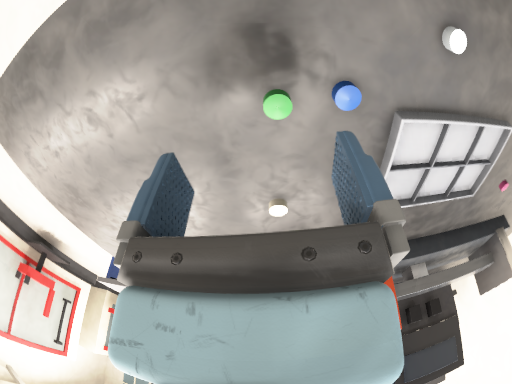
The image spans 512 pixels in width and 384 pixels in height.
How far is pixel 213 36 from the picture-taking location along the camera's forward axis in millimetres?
142

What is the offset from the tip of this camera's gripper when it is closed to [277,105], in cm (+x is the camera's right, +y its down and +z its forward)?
(1.9, -5.9, 4.7)

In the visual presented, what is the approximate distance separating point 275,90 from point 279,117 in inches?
1.00

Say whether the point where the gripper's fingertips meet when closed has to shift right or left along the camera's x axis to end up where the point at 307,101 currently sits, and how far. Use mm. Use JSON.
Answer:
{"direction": "right", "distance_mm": 48}

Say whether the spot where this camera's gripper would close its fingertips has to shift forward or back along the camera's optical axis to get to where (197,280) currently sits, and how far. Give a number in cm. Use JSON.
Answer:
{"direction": "back", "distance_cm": 6.9}

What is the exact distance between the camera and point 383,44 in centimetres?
13.4

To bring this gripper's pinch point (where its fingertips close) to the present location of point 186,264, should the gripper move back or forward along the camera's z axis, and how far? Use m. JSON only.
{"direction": "back", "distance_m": 0.065}

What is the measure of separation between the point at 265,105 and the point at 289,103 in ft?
0.070

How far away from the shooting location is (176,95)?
7.21 inches

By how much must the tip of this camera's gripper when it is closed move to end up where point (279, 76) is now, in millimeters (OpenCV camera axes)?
(20, -84, 40)

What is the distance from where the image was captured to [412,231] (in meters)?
0.378

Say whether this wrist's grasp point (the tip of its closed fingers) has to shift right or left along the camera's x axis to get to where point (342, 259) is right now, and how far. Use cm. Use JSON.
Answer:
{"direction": "right", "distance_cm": 2.5}

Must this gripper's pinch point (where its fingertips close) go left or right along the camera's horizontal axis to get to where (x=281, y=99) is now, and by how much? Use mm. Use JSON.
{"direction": "right", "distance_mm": 22}

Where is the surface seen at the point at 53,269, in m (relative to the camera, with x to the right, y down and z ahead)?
(-4.639, 1.775, 3.152)

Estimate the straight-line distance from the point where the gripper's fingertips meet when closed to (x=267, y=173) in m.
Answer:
0.132

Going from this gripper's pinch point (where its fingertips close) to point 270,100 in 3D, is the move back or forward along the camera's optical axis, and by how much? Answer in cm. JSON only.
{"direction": "forward", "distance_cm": 4.6}

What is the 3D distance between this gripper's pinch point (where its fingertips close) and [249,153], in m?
0.112

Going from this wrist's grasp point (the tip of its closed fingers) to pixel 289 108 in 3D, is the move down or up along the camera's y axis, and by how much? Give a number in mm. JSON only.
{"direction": "up", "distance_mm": 58}

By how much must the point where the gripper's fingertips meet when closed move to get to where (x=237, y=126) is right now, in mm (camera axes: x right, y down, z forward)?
(-19, -50, 81)
